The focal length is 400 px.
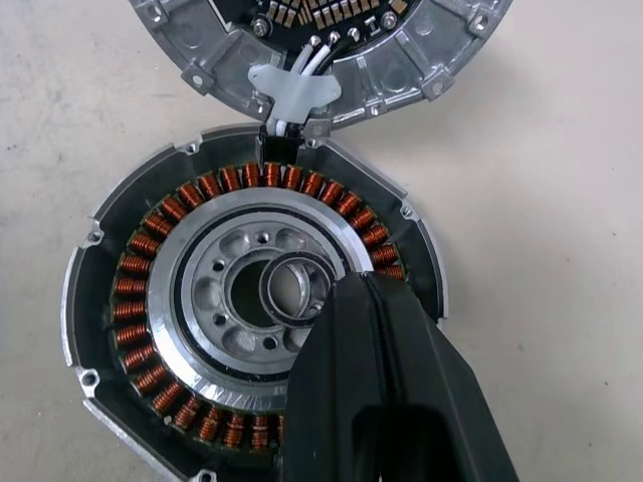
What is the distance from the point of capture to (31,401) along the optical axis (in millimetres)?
107

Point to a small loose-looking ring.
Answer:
(297, 291)

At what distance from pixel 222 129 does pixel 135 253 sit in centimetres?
4.1

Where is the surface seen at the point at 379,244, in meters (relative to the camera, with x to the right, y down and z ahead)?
(0.018, 0.001, 0.114)

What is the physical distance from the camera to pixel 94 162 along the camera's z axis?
13.3 centimetres

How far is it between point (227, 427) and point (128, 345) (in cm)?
3.1

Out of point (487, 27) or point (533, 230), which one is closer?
point (487, 27)

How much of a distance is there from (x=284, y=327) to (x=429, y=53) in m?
0.079

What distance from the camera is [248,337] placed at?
99mm

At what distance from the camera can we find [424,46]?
100 mm

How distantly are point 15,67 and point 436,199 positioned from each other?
0.522 ft

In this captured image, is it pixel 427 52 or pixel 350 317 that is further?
pixel 427 52

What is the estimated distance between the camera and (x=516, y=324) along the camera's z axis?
131 millimetres

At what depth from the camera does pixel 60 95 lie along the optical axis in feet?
0.457

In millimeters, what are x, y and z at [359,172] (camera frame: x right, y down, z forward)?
(12, -20, 115)

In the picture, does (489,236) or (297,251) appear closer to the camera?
(297,251)

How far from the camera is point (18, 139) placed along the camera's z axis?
132 millimetres

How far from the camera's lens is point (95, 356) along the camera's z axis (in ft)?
0.299
